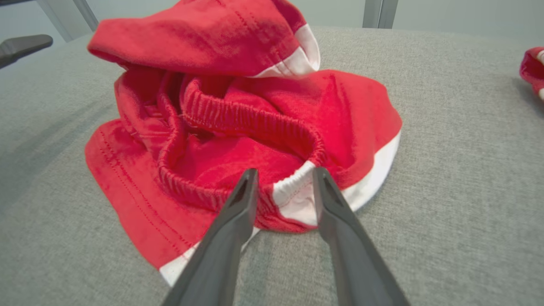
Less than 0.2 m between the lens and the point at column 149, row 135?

Yes

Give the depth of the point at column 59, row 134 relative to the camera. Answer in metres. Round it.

Around 0.20 m

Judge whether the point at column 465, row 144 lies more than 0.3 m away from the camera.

No

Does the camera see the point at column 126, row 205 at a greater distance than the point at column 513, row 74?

No

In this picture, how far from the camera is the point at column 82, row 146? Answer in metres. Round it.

Around 0.18 m

